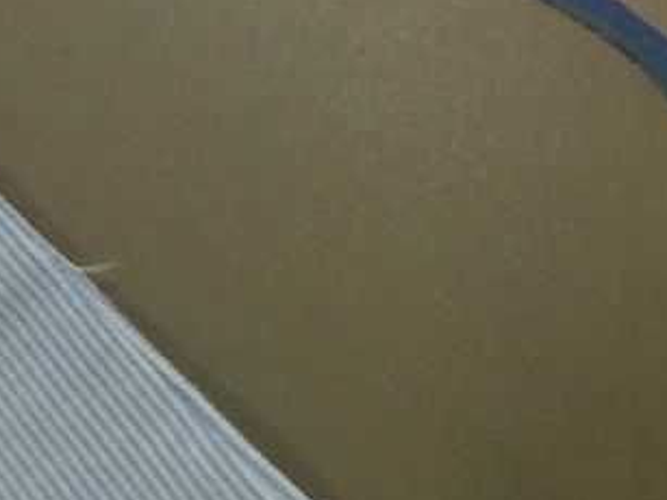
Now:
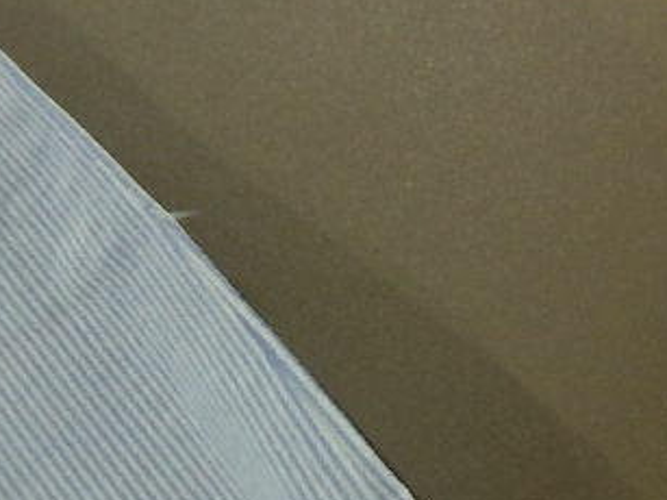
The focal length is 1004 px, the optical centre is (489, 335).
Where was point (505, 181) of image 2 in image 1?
[398, 229]
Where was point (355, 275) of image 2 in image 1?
[236, 329]
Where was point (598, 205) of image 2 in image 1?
[496, 256]
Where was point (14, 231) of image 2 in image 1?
out of view
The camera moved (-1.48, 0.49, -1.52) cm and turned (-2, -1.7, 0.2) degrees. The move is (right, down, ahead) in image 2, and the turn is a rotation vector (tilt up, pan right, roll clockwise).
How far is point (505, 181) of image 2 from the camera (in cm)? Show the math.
Match in image 1: (398, 229)
Lens distortion: small
With the camera's turn undone = (398, 229) rotated by (2, 1.7, -0.2) degrees = (427, 194)
Parallax in x = 427 − 505 = -78 px
Pixels from centre = 427 − 489 = -62 px
Depth = (focal length × move right − pixels from centre × move ahead) / parallax = (1004 × (-1.48) − (-62) × (-1.52)) / (-78) = (-1485.92 − 94.24) / (-78) = -1580.16 / (-78) = 20.3 cm
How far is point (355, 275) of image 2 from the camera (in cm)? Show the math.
Match in image 1: (236, 329)
Lens distortion: small
With the camera's turn undone = (236, 329) rotated by (2, 1.7, -0.2) degrees = (267, 295)
Parallax in x = 267 − 355 = -88 px
Pixels from centre = 267 − 489 = -222 px
Depth = (focal length × move right − pixels from centre × move ahead) / parallax = (1004 × (-1.48) − (-222) × (-1.52)) / (-88) = (-1485.92 − 337.44) / (-88) = -1823.36 / (-88) = 20.7 cm
